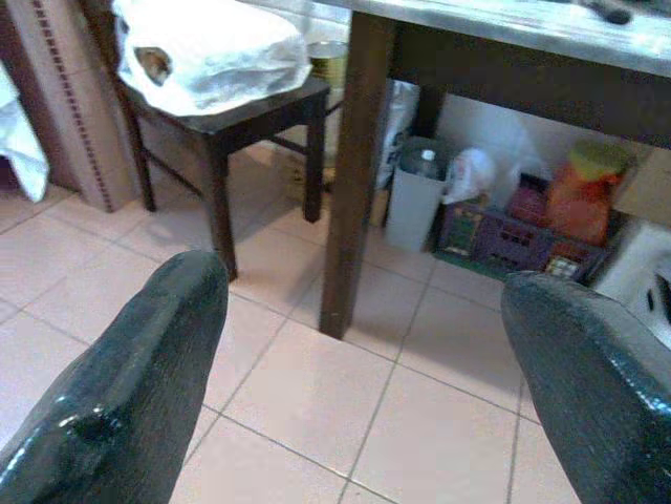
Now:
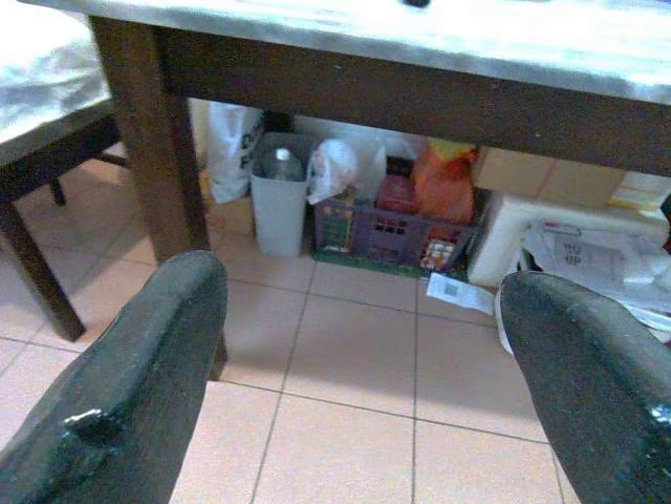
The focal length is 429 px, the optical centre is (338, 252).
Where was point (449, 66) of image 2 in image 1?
[650, 70]
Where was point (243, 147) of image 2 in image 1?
[394, 144]
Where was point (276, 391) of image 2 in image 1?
[391, 360]
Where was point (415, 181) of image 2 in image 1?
[549, 197]
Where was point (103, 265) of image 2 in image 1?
[254, 228]
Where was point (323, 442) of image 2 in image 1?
[430, 414]
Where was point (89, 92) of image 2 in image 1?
[286, 81]
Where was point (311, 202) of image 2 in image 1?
[445, 201]
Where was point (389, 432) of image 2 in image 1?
[492, 421]
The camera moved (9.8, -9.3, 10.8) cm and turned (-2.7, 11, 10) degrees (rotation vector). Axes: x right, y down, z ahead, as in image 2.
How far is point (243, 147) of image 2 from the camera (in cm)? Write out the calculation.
Same point in image 1: (394, 144)
Lens distortion: small
Corrected for the turn = (394, 144) rotated by (2.7, -11, -10) degrees = (290, 122)
Shift in x = 290 - 243 = 47 px
Pixels from centre = 290 - 338 = -48 px
Depth = (focal length · move right - pixels from centre · move ahead) / shift = (429 · 9.8 - (-48) · 10.8) / 47 = (4204.2 - (-518.4)) / 47 = 4722.6 / 47 = 100.5 cm
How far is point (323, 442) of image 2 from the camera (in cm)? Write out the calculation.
Same point in image 1: (430, 414)
Lens distortion: small
Corrected for the turn = (430, 414) rotated by (2.7, -11, -10) degrees = (370, 377)
Shift in y = 377 - 442 = -65 px
Pixels from centre = 377 - 252 = 125 px
Depth = (focal length · move down - pixels from centre · move ahead) / shift = (429 · (-9.3) - 125 · 10.8) / (-65) = (-3989.7 - 1350) / (-65) = -5339.7 / (-65) = 82.1 cm
